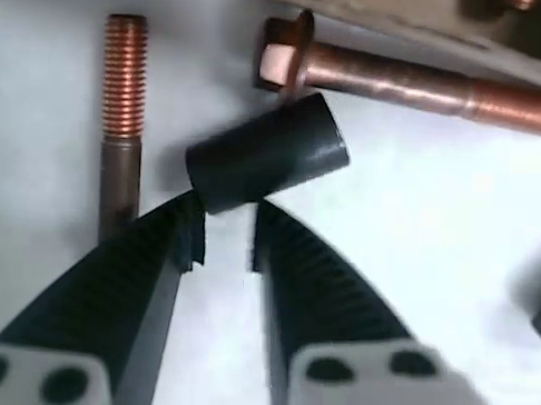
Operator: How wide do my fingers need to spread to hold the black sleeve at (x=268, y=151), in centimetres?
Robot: approximately 1.8 centimetres
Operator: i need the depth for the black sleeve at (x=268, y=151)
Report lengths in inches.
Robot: approximately 4.6 inches
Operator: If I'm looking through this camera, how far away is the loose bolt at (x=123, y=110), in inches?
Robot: approximately 4.6 inches
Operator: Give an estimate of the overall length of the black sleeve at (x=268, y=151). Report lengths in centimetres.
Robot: approximately 3.7 centimetres
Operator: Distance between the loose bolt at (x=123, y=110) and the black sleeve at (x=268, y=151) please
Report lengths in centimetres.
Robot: approximately 3.5 centimetres
